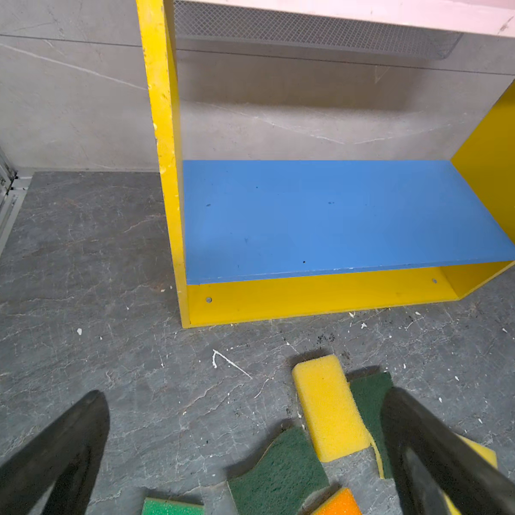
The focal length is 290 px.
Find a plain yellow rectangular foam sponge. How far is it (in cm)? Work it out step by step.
Position in the image: (339, 435)
Endpoints: (304, 416), (353, 398)
Size in pixels = √((353 − 304)² + (416 − 398)²) = 52 px
Actual size ≈ 7.3 cm
Depth = focal length × actual size ÷ size in pixels = 290 × 7.3 ÷ 52 = 40.7 cm
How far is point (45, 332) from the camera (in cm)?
42.5
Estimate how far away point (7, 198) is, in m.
0.579
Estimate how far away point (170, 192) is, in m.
0.226
